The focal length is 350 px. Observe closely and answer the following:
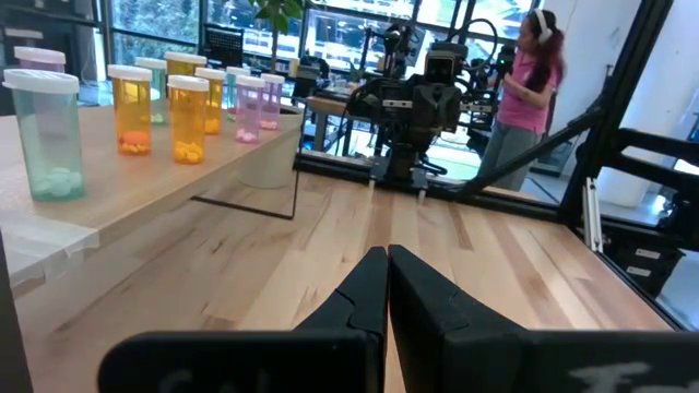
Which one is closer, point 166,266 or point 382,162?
point 166,266

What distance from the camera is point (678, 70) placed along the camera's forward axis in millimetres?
3417

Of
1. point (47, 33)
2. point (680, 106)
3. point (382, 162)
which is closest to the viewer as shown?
point (382, 162)

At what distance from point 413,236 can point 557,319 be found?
225 millimetres

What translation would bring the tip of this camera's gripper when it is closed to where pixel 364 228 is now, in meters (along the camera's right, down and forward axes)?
(0.008, 0.026, 0.451)

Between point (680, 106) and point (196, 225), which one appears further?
point (680, 106)

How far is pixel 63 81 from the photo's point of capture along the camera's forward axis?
0.168 m

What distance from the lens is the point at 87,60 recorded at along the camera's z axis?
12.081ft

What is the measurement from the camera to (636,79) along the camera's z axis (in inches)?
25.32

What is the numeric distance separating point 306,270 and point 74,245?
29.0cm

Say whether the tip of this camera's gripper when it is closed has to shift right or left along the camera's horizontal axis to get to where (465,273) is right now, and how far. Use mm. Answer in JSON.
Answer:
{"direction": "right", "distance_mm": 144}

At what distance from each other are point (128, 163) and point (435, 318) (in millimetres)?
261

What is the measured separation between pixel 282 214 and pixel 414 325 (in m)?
0.495

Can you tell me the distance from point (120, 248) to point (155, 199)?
253 millimetres

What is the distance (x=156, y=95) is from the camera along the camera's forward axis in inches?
13.78

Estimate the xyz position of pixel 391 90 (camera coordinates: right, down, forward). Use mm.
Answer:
(64, -183, 589)

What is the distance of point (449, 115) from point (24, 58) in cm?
48.4

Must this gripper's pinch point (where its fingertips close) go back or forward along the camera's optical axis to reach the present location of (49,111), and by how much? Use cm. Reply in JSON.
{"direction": "forward", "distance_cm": 5.9}

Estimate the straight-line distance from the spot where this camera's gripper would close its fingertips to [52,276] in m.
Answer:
0.136

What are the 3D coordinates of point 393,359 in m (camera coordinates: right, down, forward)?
(0.037, 0.144, 0.319)

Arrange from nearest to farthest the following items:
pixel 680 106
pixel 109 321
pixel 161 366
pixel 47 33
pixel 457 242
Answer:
1. pixel 161 366
2. pixel 109 321
3. pixel 457 242
4. pixel 47 33
5. pixel 680 106

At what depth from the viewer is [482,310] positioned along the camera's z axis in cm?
6.5

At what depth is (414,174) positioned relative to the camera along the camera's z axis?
0.783 metres

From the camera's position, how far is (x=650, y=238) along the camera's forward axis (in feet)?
2.353

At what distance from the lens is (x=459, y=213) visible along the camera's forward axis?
2.292 ft

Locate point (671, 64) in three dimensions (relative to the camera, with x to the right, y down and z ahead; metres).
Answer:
(3.105, -1.318, 3.423)

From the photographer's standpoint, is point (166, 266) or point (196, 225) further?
point (196, 225)
